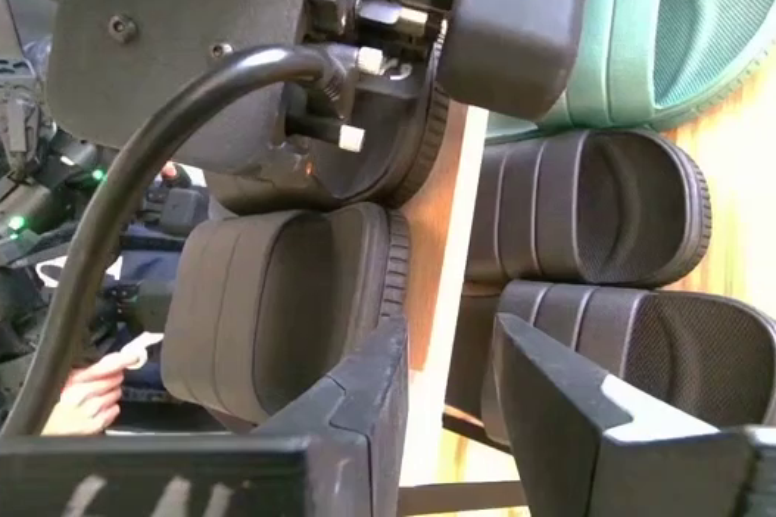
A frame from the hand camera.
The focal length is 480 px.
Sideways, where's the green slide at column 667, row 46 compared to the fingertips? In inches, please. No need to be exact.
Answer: About 5 inches to the right.
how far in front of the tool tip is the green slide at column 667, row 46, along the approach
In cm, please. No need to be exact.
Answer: The green slide at column 667, row 46 is 20 centimetres ahead.
